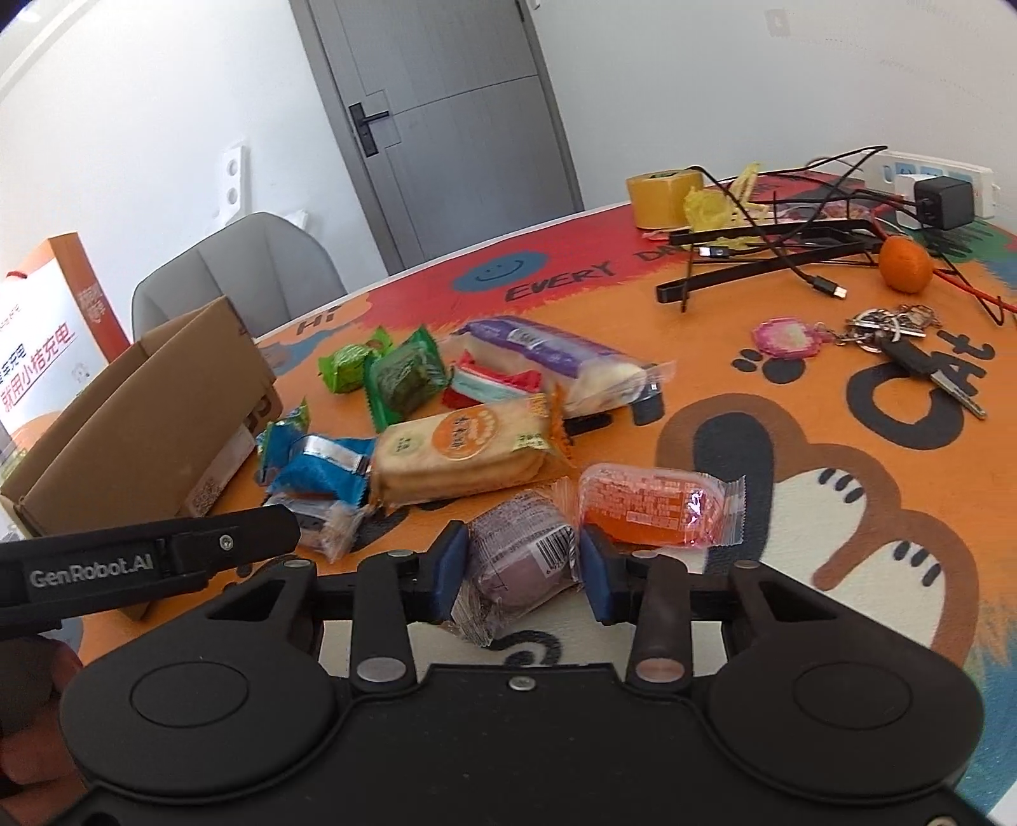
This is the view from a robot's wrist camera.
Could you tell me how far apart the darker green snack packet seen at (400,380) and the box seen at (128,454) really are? 0.167 metres
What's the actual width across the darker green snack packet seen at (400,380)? 0.049 metres
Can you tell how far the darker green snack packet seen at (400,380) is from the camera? 0.265 metres
